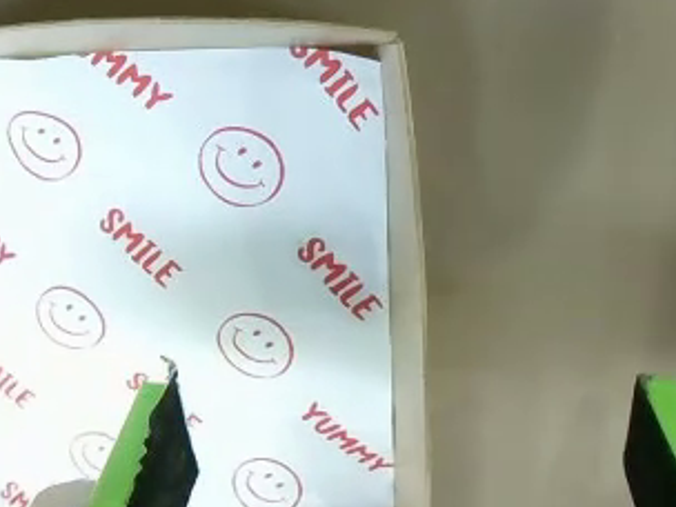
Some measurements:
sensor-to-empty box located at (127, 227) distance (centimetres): 17
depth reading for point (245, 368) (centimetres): 18
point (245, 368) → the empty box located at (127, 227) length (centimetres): 4
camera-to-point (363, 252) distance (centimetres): 16
